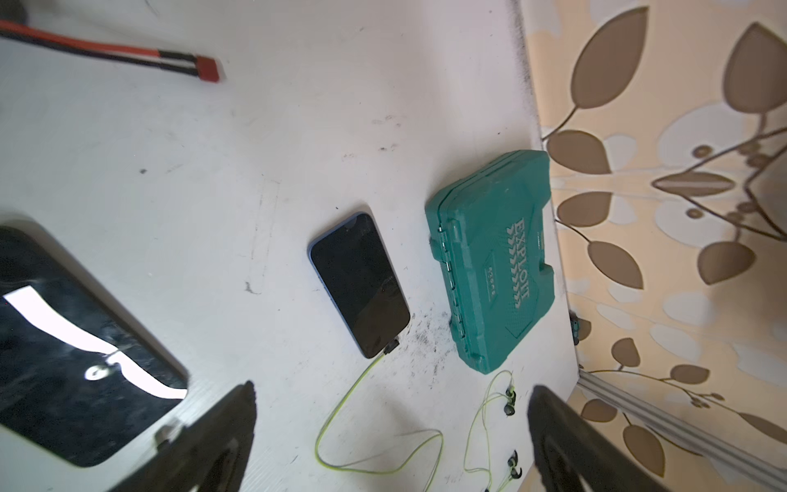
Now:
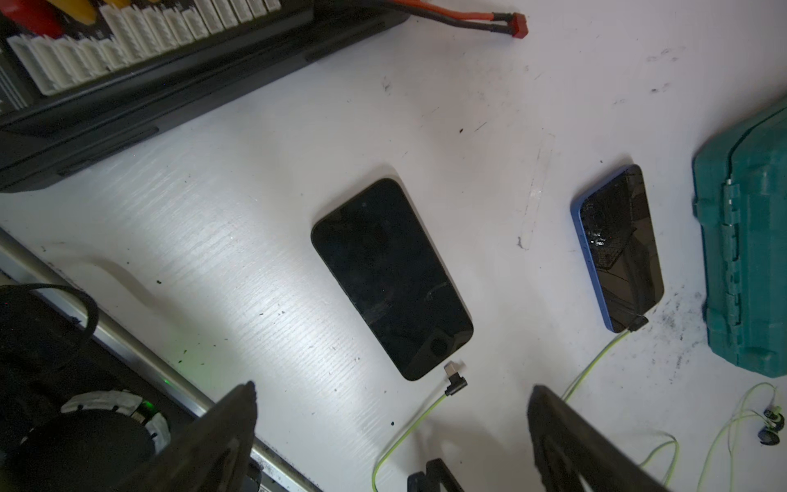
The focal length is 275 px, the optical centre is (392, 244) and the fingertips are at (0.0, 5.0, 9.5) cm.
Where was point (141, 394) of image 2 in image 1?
out of view
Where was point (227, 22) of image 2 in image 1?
out of view
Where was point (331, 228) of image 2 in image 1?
out of view
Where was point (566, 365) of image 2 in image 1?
[323, 396]
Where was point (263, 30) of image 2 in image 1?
out of view
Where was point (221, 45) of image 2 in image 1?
out of view
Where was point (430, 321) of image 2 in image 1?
[112, 390]
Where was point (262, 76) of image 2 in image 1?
out of view
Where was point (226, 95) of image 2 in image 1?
out of view
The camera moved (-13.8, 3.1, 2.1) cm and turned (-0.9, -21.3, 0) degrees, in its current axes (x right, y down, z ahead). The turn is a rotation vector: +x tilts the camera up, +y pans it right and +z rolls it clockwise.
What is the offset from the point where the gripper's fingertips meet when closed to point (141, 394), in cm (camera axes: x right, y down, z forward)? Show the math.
Match in image 1: out of view, so can't triangulate
Depth by eye ≈ 17.1 cm
Right of the camera ≈ -15.7 cm
Down from the camera ≈ 8.8 cm
Offset = (right, down, depth) - fingertips = (-15.7, 8.8, 17.1) - (0.0, 5.0, 9.5) = (-15.7, 3.8, 7.6) cm
Between the fingers? no
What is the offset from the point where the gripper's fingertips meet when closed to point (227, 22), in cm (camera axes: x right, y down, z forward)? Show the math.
Match in image 1: out of view, so can't triangulate
Depth by eye ≈ 12.6 cm
Right of the camera ≈ -7.6 cm
Down from the camera ≈ -9.6 cm
Offset = (right, down, depth) - fingertips = (-7.6, -9.6, 12.6) - (0.0, 5.0, 9.5) = (-7.6, -14.6, 3.1) cm
Between the fingers? no
